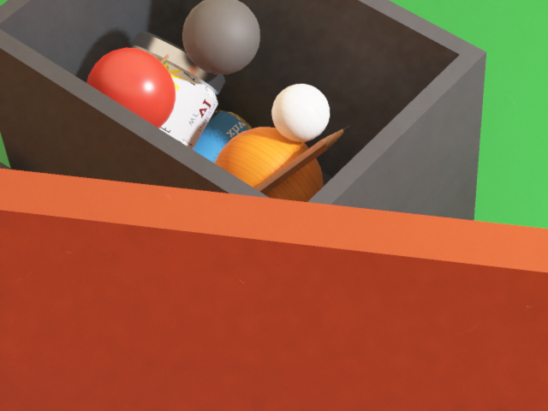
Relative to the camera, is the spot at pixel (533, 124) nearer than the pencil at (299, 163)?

No.

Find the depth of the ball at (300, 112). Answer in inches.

~42.8 inches.

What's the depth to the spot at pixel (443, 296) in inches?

~22.9 inches.

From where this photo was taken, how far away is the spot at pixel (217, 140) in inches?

~48.5 inches.

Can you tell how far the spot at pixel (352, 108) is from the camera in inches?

~46.6 inches.

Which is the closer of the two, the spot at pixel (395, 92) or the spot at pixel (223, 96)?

The spot at pixel (395, 92).

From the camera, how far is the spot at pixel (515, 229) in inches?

~22.5 inches.

